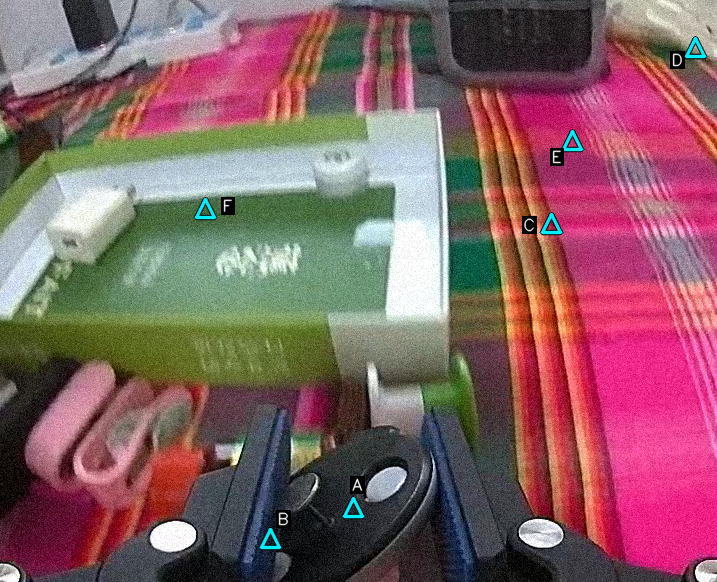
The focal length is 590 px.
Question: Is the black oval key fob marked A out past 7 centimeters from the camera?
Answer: yep

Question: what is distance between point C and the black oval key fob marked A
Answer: Best guess: 19.7 centimeters.

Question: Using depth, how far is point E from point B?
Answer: I get 29.5 centimeters.

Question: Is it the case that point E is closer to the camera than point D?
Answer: yep

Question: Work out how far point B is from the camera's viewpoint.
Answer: I'd estimate 8.9 centimeters.

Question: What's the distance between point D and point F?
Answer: ~41.9 centimeters

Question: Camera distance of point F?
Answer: I'd say 30.3 centimeters.

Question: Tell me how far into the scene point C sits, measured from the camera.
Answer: About 26.2 centimeters from the camera.

